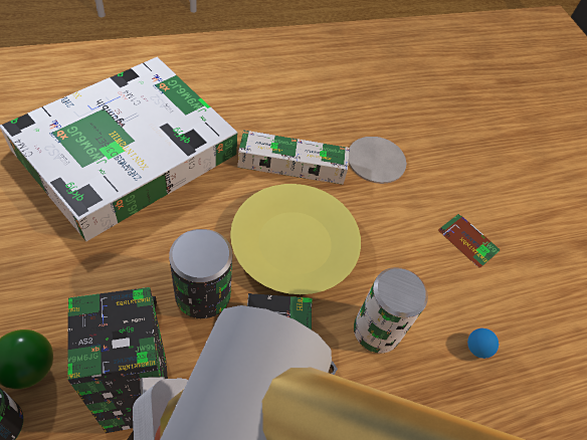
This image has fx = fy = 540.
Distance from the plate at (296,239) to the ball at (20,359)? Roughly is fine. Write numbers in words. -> Fifteen inches.
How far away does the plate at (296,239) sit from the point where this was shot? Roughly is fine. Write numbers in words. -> Thirty-one inches.
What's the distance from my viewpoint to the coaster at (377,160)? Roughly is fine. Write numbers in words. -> Thirty-six inches.
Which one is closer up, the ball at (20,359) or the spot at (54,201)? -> The ball at (20,359).
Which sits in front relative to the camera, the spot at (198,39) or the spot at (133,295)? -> The spot at (133,295).
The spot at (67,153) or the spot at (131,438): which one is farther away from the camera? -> The spot at (67,153).
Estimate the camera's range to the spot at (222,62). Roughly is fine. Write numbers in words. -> Thirty-nine inches.
